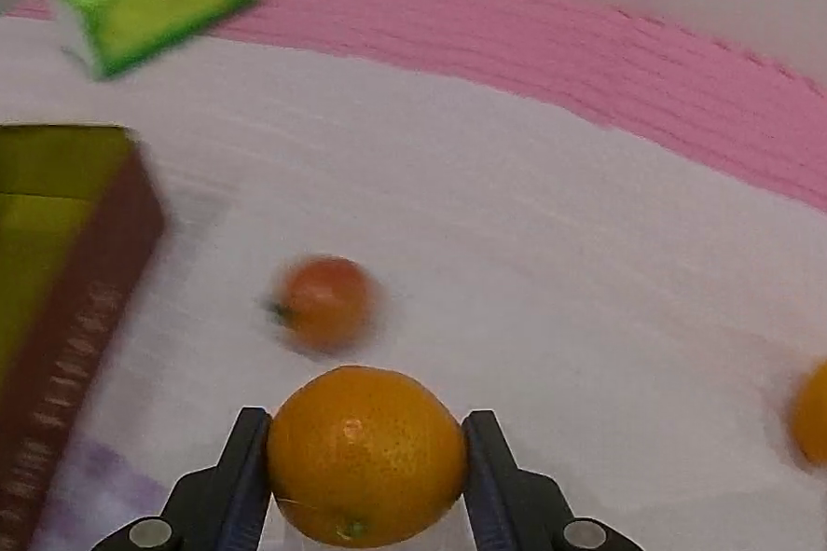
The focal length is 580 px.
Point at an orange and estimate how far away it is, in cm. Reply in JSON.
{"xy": [364, 449], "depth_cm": 9.5}
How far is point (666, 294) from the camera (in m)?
0.207
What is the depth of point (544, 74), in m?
0.303
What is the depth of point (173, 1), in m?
0.333
